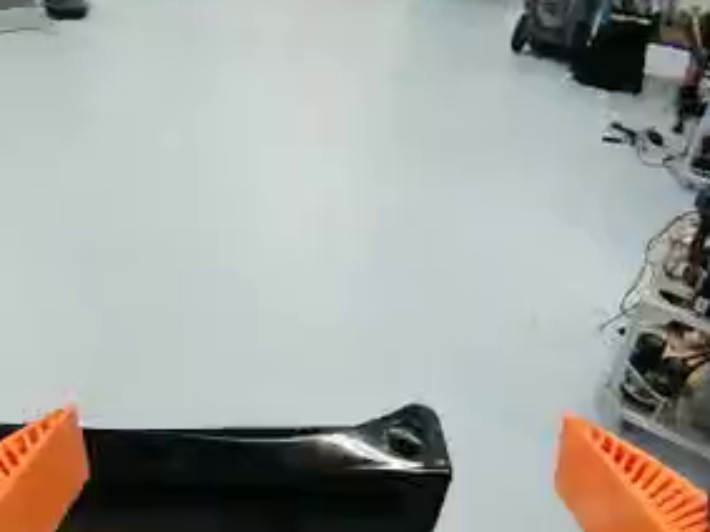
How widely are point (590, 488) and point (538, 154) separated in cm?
288.3

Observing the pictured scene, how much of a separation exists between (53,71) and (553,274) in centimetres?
265.1

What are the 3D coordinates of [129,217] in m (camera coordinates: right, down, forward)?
(-0.723, -0.154, 1.893)

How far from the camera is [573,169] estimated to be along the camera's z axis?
2.754 meters

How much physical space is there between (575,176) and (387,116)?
966 mm

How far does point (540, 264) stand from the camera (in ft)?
6.490

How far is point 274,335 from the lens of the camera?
1.494 meters

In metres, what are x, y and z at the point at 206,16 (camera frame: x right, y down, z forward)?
(-1.108, -1.856, 4.504)

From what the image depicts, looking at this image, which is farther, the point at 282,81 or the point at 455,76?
the point at 455,76

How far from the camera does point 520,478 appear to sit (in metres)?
1.205

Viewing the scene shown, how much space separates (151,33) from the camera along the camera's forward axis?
3.940 metres

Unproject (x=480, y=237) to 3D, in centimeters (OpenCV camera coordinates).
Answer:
(43.1, -9.5, 209.6)

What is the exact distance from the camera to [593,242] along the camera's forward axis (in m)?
2.167

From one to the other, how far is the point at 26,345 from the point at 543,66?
4125mm

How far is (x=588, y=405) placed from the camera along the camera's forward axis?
1.415 metres

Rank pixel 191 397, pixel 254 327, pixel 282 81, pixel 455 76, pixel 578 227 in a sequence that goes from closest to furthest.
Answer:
pixel 191 397 → pixel 254 327 → pixel 578 227 → pixel 282 81 → pixel 455 76

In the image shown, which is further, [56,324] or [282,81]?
[282,81]

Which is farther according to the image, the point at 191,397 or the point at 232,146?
the point at 232,146

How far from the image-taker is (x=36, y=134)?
2353 mm

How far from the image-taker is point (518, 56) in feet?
15.324

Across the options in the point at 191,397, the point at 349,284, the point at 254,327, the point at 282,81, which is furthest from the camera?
the point at 282,81

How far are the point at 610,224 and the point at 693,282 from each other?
44.24 inches

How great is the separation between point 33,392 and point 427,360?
899 mm
